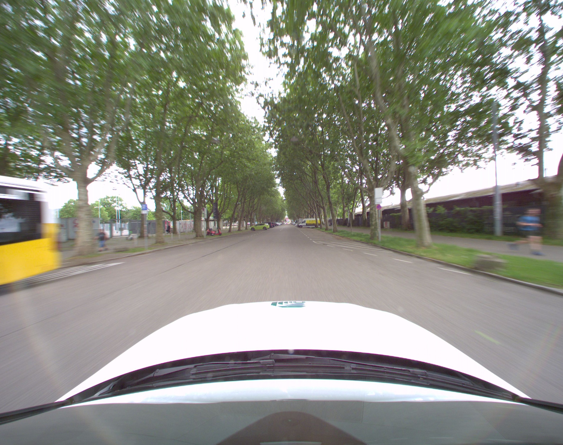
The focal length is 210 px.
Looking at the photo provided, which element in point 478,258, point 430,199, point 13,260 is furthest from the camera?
point 430,199

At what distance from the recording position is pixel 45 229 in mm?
6175

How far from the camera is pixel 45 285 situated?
20.2 ft

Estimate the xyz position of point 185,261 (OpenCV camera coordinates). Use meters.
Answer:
(-4.40, 1.73, 9.25)

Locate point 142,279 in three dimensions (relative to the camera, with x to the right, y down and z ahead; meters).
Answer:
(-4.23, 1.69, 6.25)

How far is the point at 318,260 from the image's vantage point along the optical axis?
8.42 metres

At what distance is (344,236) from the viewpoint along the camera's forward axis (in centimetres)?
2525

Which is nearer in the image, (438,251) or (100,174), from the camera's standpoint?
(438,251)

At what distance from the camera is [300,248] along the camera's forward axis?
41.2ft

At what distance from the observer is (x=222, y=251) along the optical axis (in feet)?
40.7

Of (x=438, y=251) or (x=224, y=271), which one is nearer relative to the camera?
(x=224, y=271)

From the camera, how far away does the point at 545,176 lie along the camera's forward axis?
466 inches

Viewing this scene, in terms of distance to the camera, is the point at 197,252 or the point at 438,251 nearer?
the point at 438,251

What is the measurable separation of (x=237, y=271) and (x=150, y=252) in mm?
10373

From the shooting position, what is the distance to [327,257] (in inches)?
360

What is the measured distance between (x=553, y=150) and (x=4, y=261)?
2627 cm

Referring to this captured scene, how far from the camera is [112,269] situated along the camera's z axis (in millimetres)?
8129

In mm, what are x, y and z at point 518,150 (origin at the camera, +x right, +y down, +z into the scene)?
(15735, -4677, 14217)

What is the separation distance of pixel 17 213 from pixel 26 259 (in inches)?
50.5

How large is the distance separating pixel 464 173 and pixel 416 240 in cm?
2355

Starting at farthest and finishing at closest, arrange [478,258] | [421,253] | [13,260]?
[421,253] > [478,258] > [13,260]

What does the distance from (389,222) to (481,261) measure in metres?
25.0

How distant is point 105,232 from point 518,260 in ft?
72.3
